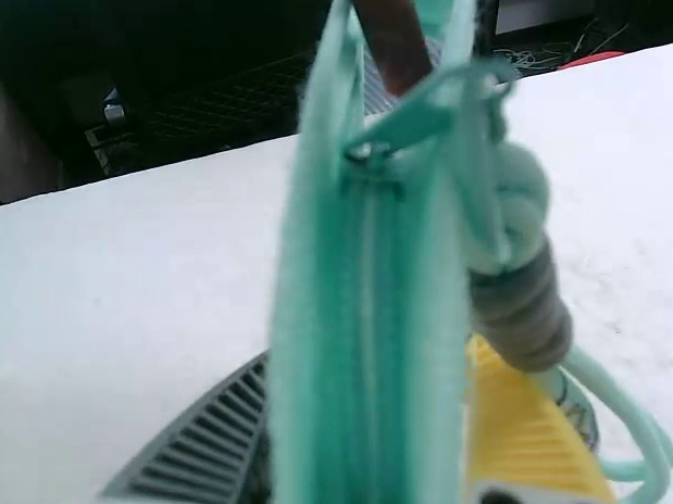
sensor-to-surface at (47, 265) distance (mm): 369
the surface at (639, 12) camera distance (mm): 1694
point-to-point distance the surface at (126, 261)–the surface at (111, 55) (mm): 422
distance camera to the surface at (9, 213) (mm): 422
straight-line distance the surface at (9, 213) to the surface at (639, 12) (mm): 2000
